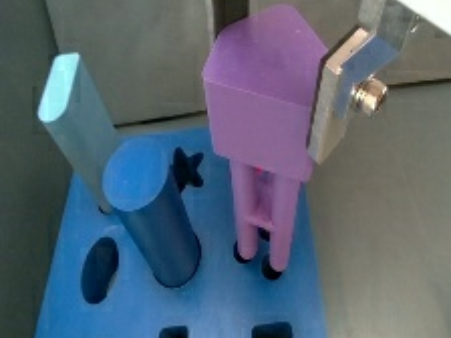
Hey, how wide's the blue cylinder near <137, 182>?
a: 10 mm
b: 20 mm
c: 78 mm
d: 39 mm
d
